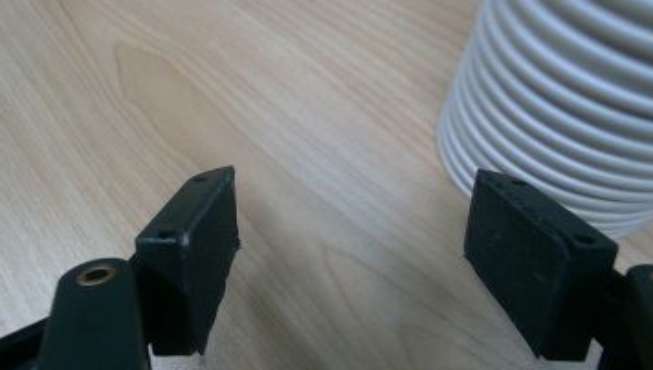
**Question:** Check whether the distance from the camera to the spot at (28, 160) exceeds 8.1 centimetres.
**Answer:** yes

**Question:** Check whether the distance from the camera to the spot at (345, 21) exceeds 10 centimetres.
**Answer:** yes

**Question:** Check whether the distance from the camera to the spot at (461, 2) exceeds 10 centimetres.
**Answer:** yes

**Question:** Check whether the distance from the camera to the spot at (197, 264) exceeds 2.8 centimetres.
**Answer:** yes

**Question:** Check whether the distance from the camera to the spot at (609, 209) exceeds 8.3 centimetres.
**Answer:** yes

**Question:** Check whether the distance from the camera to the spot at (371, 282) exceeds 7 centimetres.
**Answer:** yes

